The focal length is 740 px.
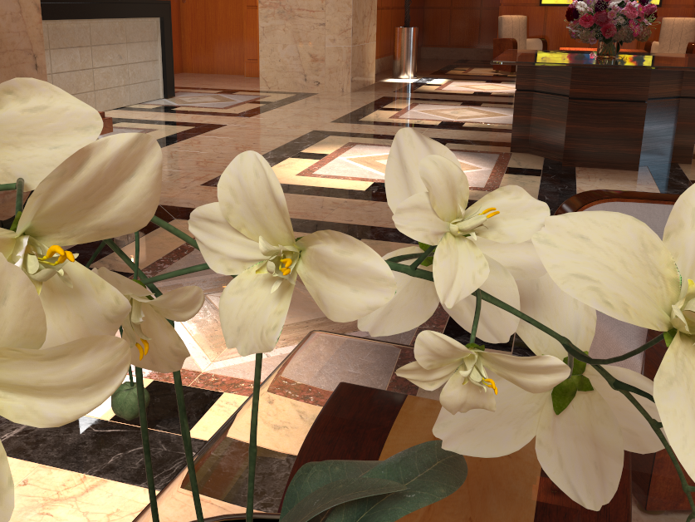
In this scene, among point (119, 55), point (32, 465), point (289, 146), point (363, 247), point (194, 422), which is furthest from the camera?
point (119, 55)

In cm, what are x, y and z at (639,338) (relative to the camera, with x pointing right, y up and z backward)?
(69, -18, -178)

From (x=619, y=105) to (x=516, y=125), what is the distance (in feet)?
2.76

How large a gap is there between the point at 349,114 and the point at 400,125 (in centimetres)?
89

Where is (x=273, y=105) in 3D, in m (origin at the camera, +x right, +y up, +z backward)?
(-0.85, 1.79, -8.35)

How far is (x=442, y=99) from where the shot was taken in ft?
29.8

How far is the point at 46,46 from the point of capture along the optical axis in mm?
6647

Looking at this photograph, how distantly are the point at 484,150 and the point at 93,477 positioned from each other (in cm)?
470

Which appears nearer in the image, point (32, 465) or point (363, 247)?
point (363, 247)

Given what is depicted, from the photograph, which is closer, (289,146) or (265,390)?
(265,390)

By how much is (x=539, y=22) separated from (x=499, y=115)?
20.5 feet

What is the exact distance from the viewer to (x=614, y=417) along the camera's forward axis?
509mm

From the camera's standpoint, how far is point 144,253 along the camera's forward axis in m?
3.38

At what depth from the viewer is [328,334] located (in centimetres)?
147

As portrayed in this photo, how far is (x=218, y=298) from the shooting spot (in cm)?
290

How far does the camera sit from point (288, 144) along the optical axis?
6051mm

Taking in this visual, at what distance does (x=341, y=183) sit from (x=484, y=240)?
4.32 meters

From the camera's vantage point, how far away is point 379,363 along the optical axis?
1.36 metres

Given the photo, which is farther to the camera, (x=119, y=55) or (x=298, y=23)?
(x=298, y=23)

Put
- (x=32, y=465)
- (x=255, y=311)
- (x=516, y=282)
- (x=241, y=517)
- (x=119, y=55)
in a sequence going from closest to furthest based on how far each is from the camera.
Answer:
1. (x=255, y=311)
2. (x=516, y=282)
3. (x=241, y=517)
4. (x=32, y=465)
5. (x=119, y=55)

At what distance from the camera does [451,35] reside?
15.7 meters

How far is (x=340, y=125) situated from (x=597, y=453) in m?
6.64

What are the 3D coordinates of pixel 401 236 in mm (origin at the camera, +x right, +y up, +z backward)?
(271, 125, -3715)
